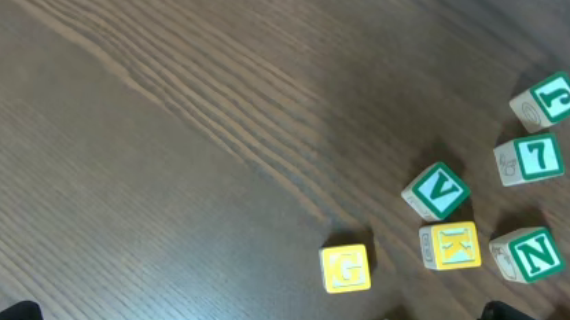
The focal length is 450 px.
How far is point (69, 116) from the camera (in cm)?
36.9
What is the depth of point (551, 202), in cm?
33.1
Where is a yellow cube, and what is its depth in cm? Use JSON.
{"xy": [342, 260], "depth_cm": 30.6}
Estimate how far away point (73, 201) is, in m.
0.36
